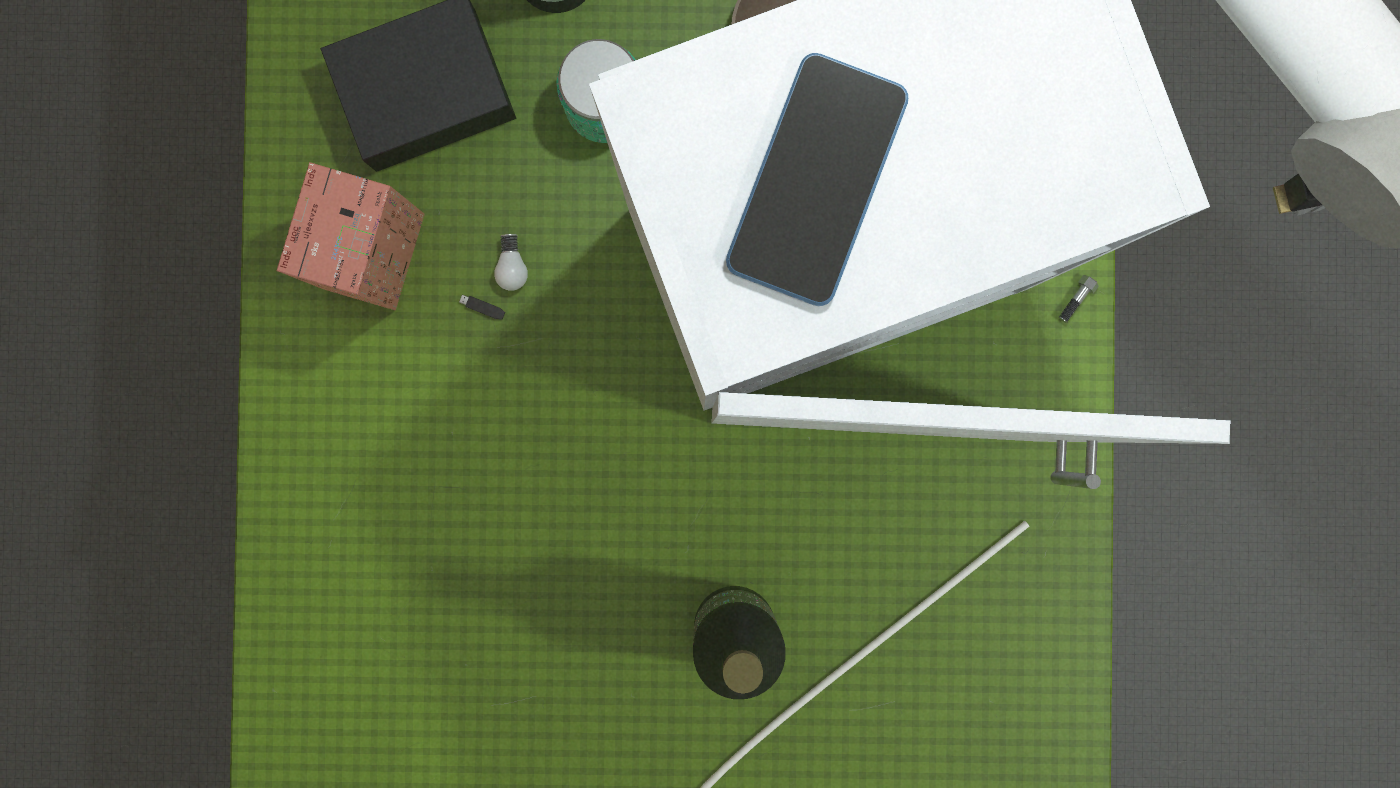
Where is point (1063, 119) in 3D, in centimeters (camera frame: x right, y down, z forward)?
(21.9, -16.5, 98.5)

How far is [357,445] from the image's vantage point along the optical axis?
1.528 metres

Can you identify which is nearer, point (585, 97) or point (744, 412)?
point (744, 412)

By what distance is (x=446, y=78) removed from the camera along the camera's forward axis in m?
1.473

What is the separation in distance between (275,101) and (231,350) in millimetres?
756

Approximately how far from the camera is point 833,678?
1.516 metres

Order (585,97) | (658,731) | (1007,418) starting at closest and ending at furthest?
(1007,418), (585,97), (658,731)

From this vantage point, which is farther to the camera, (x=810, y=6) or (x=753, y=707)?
(x=753, y=707)

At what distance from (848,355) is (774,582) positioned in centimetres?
22.2

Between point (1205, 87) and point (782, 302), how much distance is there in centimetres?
144.9

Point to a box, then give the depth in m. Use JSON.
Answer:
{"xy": [351, 236], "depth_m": 1.361}

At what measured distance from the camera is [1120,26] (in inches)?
38.82

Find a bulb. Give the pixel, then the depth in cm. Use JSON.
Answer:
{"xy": [510, 265], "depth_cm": 150.3}

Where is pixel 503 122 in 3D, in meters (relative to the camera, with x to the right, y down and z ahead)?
(-0.184, -0.254, 1.531)

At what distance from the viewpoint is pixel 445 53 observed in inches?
58.00

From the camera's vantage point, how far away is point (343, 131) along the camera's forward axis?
1.536 metres

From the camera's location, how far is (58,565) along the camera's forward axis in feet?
7.264

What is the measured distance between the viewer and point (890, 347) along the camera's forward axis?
153.1 centimetres

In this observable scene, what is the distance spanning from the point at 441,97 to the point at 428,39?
5.4 cm
